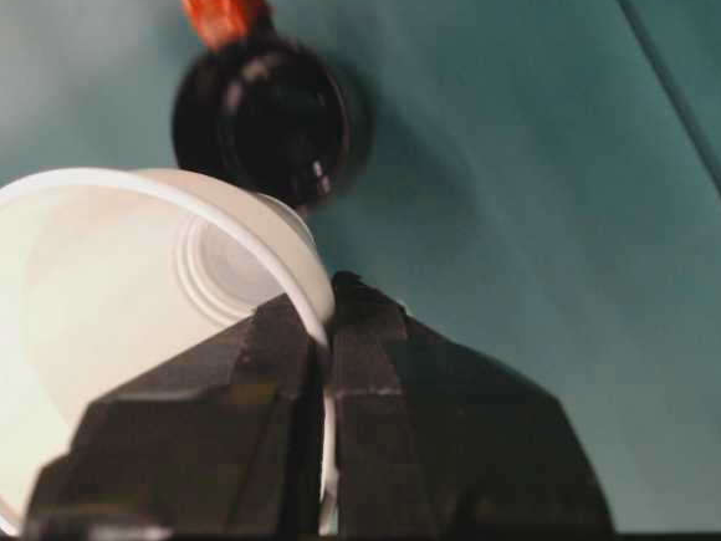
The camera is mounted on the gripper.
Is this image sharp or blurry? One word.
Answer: Blurry
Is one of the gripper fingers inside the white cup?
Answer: Yes, the left finger reaches inside the cup's rim.
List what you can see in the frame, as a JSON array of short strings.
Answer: ["white cup", "round glossy black object", "orange-red object", "blue-green surface", "dark gripper fingers"]
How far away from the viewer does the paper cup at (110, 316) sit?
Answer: I'd estimate 15.0 centimetres.
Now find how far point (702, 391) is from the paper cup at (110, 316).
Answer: I'd say 28.5 centimetres.
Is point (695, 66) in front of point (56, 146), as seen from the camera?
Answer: Yes
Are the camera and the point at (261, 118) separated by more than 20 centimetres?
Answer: Yes
